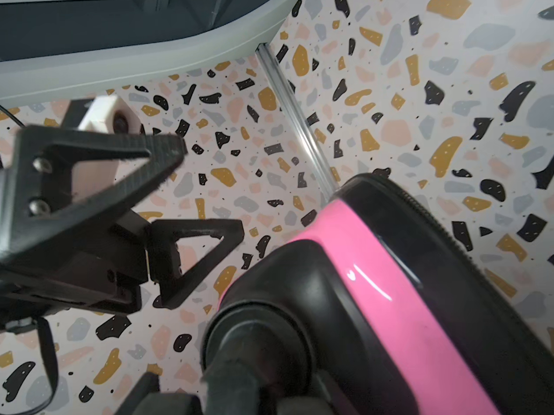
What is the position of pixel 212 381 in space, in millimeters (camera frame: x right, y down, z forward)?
(-16, 41, 72)

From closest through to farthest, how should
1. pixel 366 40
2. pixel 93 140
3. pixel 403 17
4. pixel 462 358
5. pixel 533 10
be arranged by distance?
pixel 462 358 < pixel 93 140 < pixel 533 10 < pixel 403 17 < pixel 366 40

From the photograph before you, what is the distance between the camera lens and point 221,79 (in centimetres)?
76.6

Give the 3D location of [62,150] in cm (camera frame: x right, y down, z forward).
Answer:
(-9.7, -2.4, 12.2)

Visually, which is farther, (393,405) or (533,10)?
(533,10)

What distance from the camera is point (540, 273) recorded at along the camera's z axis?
544mm

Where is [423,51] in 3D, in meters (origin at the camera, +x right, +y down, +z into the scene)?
(0.253, -0.257, 0.579)

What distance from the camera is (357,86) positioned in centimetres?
68.8

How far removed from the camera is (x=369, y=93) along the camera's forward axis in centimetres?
67.3

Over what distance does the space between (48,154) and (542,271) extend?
27.00 inches

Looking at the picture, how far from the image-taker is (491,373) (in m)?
0.10

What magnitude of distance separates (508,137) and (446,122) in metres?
0.09

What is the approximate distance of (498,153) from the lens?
0.54m

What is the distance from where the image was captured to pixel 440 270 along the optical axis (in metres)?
0.10

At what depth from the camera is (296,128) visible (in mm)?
807

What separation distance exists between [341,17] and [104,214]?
2.319ft

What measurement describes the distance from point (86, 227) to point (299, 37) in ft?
2.56

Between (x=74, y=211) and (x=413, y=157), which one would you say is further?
(x=413, y=157)

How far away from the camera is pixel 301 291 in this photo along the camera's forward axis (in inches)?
4.70

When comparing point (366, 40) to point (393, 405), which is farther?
point (366, 40)

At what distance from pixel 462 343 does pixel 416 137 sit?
0.59 m

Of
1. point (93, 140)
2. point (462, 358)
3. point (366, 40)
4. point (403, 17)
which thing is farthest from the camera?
point (366, 40)
